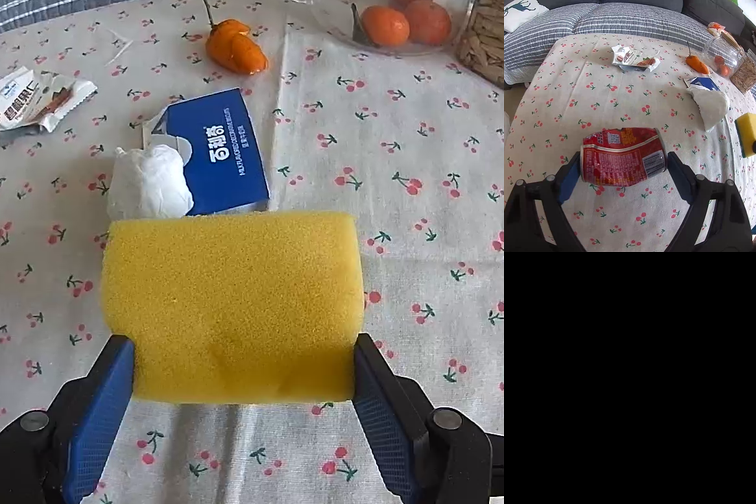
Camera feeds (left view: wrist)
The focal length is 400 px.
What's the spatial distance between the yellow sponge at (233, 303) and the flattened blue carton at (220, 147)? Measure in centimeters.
Around 12.0 centimeters.
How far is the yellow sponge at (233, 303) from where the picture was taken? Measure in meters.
Maybe 0.114 meters.
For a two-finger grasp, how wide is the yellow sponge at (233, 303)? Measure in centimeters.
Maybe 7.9 centimeters.
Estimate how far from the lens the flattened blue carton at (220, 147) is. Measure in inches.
It's roughly 8.4 inches from the lens.
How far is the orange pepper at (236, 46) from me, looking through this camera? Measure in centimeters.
25.4 centimeters or so.
